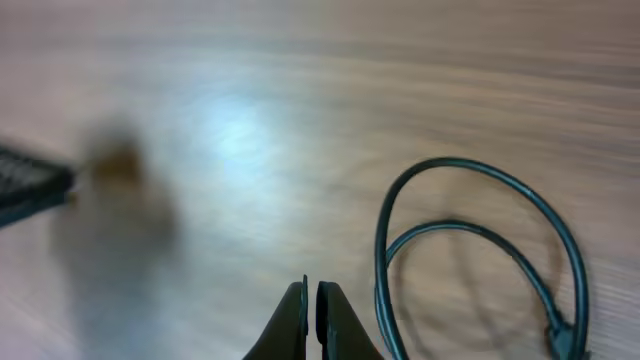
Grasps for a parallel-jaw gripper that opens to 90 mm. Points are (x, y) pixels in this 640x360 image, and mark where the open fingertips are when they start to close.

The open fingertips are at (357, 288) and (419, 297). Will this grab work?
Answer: Yes

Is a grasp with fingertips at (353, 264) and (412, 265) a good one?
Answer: Yes

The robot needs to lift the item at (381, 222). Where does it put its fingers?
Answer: [[361, 242], [402, 247]]

